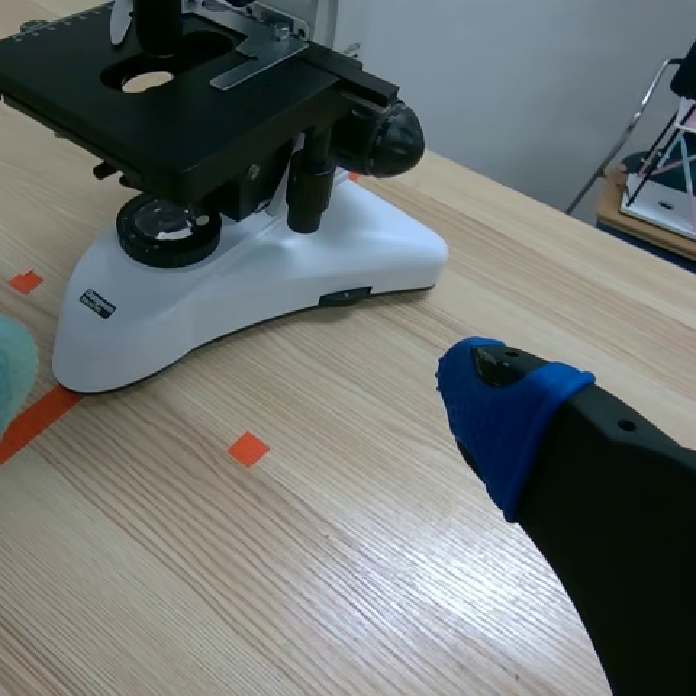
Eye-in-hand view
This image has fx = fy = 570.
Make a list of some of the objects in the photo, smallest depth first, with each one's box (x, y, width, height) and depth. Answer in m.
- orange tape square: [228, 432, 42, 36]; 0.357 m
- orange tape strip: [9, 270, 35, 24]; 0.424 m

